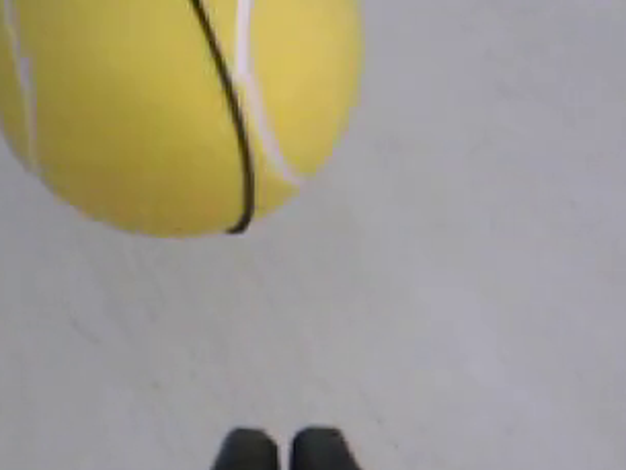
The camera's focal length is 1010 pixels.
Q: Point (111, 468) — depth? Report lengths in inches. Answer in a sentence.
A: Seen from the camera, point (111, 468) lies at a depth of 7.9 inches.
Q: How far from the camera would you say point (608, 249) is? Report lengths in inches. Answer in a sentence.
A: Looking through the camera, point (608, 249) is about 9.2 inches away.
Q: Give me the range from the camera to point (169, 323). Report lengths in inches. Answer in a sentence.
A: From the viewpoint of this photo, point (169, 323) is 8.8 inches away.
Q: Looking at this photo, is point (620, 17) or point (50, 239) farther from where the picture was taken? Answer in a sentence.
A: Of the pair point (620, 17) and point (50, 239), the one farther out is point (620, 17).
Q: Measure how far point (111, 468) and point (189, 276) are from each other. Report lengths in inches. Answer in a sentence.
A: The Euclidean distance from point (111, 468) to point (189, 276) measures 2.0 inches.
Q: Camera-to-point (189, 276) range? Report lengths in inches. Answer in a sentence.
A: The camera is separated from point (189, 276) by 9.2 inches.
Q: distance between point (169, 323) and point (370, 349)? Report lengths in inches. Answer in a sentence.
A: The real-world distance between point (169, 323) and point (370, 349) is approximately 1.8 inches.
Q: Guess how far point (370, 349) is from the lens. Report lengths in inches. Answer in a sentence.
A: By my estimate, point (370, 349) is 8.5 inches from the camera.
